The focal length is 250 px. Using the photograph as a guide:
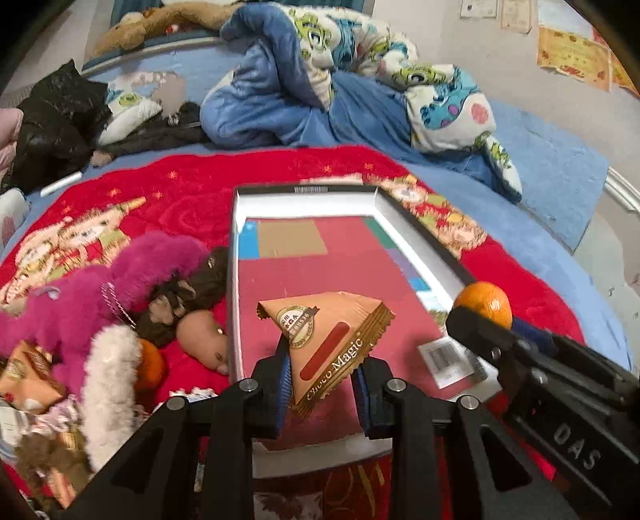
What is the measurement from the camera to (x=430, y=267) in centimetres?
25.3

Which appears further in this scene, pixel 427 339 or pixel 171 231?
pixel 171 231

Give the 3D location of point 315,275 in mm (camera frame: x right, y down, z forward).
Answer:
(-4, 0, 230)

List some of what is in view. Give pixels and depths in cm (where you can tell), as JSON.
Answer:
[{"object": "magenta plush", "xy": [92, 292]}, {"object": "brown furry toy", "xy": [184, 296], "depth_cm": 16.3}, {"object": "rumpled blue quilt", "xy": [320, 92], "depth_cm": 60.9}, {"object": "black shallow box", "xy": [236, 256]}, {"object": "tangerine", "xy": [484, 302], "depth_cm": 10.5}]

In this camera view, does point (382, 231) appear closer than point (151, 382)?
No

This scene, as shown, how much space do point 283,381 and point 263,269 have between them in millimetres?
157

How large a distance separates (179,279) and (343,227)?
0.200m

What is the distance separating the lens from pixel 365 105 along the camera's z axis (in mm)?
674

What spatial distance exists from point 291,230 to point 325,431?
21.7cm

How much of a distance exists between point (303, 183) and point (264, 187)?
0.054m

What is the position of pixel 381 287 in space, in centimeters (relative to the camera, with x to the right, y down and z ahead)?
(5.7, 1.2, 22.5)

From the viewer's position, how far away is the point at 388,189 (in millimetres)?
440

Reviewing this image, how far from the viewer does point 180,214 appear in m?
0.306

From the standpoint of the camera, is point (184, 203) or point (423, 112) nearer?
point (184, 203)

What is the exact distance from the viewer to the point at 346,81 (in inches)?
25.53

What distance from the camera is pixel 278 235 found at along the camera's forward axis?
0.272 meters

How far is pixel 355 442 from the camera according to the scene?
0.115 metres

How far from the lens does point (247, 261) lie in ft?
0.765
